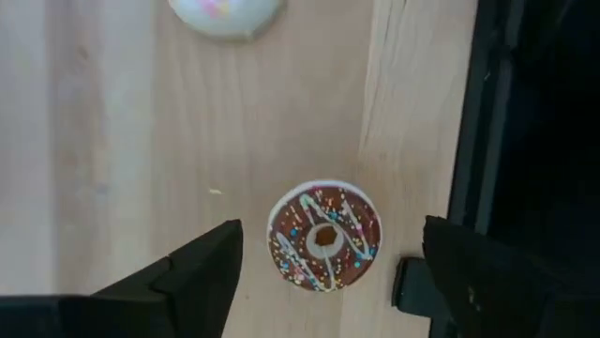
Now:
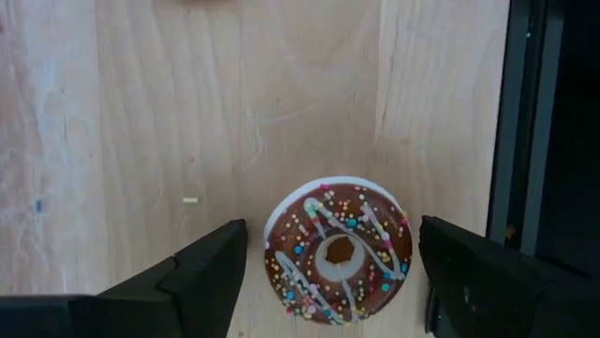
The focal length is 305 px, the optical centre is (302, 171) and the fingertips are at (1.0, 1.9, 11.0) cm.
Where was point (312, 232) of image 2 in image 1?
[304, 220]
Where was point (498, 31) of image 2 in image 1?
[461, 74]
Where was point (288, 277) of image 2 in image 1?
[285, 252]
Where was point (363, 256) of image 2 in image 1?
[342, 241]
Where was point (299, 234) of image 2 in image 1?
[294, 220]
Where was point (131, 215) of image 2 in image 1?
[171, 201]
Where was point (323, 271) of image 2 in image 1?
[312, 250]
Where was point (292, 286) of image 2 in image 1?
[288, 259]
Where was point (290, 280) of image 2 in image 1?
[286, 254]
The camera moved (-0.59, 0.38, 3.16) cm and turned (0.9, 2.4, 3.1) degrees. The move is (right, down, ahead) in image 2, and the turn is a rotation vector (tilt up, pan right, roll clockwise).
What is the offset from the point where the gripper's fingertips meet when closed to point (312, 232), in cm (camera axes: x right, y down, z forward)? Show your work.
In image 1: (304, 220)
Lens distortion: small
Corrected for the turn = (304, 220) rotated by (-0.9, -2.4, -3.1) degrees = (294, 225)
Disparity in x = 294 - 312 = -18 px
Pixels from centre = 294 - 302 = -8 px
Depth = (focal length · move right - pixels from centre · move ahead) / disparity = (305 · (-0.59) - (-8) · 3.16) / (-18) = (-179.95 - (-25.28)) / (-18) = -154.67 / (-18) = 8.6 cm
Right of the camera = (x - centre x) · depth / focal length = (312 - 302) · 8.6 / 305 = 0.3 cm
Down from the camera = (y - centre y) · depth / focal length = (232 - 171) · 8.6 / 305 = 1.7 cm
From the fingertips = (right, down, depth) - fingertips = (0.3, 1.7, 8.6) - (1.0, 1.9, 11.0) = (-0.7, -0.2, -2.4) cm
Between the fingers? yes
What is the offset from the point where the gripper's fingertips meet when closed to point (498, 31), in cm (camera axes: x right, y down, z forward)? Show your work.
In image 1: (461, 74)
Lens distortion: small
Corrected for the turn = (461, 74) rotated by (-0.9, -2.4, -3.1) degrees = (439, 73)
Disparity in x = 439 - 498 = -59 px
Pixels from centre = 439 - 302 = 137 px
Depth = (focal length · move right - pixels from centre · move ahead) / disparity = (305 · (-0.59) - 137 · 3.16) / (-59) = (-179.95 - 432.92) / (-59) = -612.87 / (-59) = 10.4 cm
Right of the camera ≈ 6.8 cm
Down from the camera ≈ -4.9 cm
From the fingertips = (right, down, depth) - fingertips = (6.8, -4.9, 10.4) - (1.0, 1.9, 11.0) = (5.8, -6.8, -0.6) cm
Between the fingers? no
